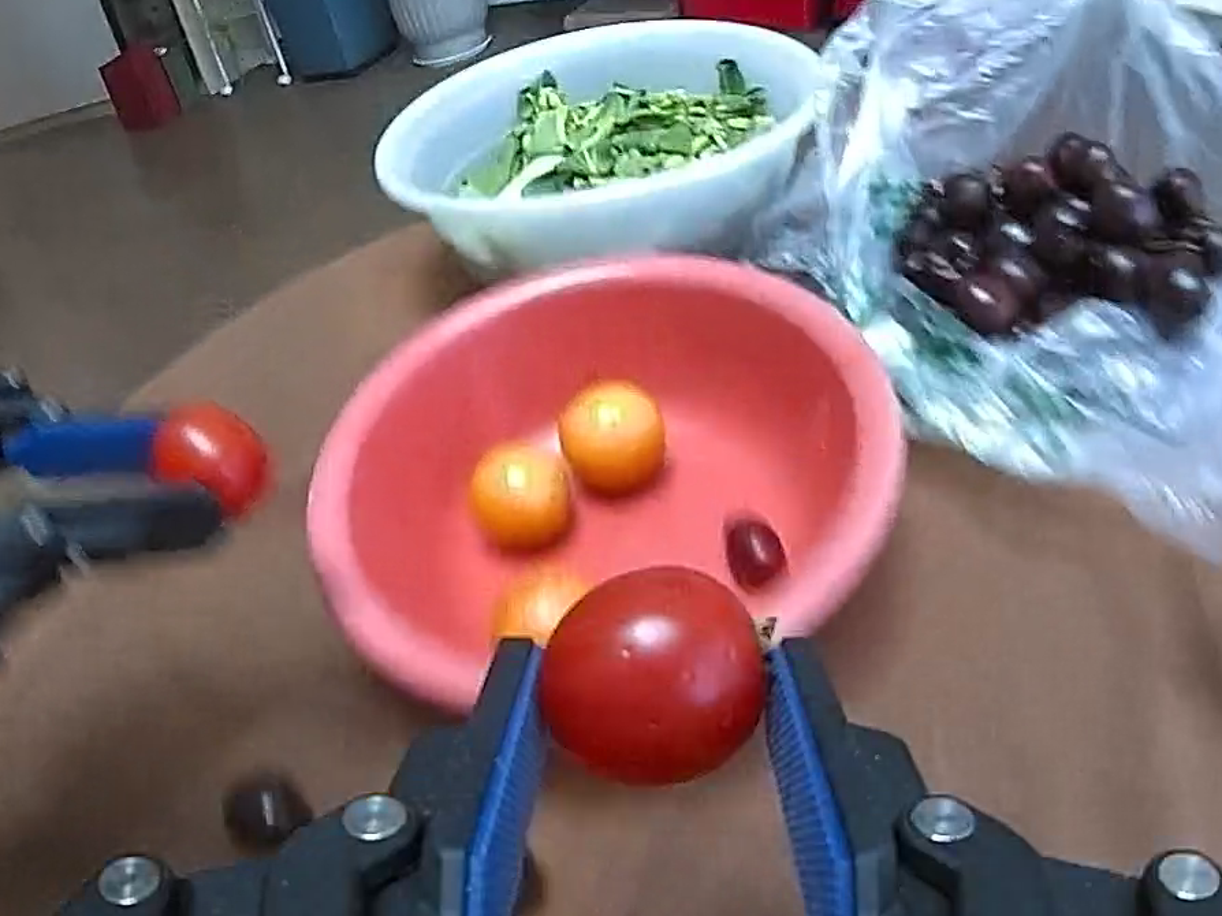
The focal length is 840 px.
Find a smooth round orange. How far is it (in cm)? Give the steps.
Pixel: (608, 429)
Endpoints: (589, 388), (639, 488)
Apparent size = √((639 - 589)² + (488 - 388)²) = 112 px
Actual size ≈ 4.1 cm
Distance from the camera = focal length × actual size / apparent size = 840 × 4.1 / 112 = 30.7 cm
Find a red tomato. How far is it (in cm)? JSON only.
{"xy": [654, 663], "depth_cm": 10.7}
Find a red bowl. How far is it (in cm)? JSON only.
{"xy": [783, 417], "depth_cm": 30.6}
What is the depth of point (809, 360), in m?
0.29
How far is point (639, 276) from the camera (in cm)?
32.8
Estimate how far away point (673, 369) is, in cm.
33.6
